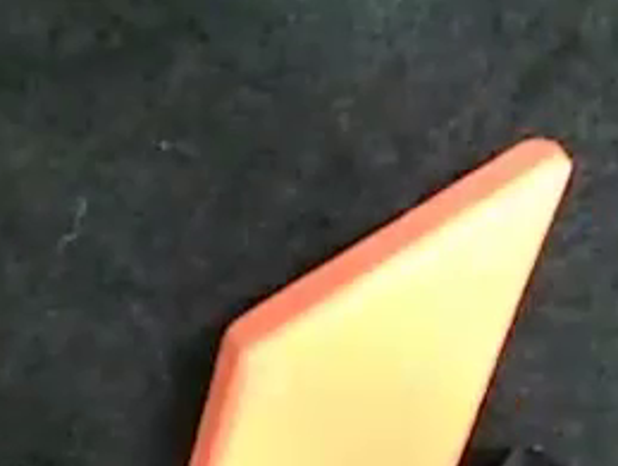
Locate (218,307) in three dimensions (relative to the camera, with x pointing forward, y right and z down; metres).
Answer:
(0.121, -0.010, 0.008)

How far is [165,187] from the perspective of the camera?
0.115 m

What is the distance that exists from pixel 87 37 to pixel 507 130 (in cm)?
4.7

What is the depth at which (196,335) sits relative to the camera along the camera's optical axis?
0.397 feet

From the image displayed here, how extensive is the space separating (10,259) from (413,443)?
0.169 ft

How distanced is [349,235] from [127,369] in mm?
29

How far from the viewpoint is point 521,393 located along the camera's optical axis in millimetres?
136

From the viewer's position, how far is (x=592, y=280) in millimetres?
134

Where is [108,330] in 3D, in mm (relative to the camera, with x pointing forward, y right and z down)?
(117, -22, 11)

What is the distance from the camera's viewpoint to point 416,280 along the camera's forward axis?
0.395 feet

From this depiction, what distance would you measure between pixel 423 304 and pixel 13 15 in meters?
0.053

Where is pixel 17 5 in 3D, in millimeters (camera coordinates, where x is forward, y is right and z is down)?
(106, -28, -22)

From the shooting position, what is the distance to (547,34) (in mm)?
123

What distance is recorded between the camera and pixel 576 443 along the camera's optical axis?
0.140 meters

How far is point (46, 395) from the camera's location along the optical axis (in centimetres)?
11.7

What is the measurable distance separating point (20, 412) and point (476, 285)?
0.053 m

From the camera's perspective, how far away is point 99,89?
0.361 feet

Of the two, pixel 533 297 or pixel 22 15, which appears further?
pixel 533 297
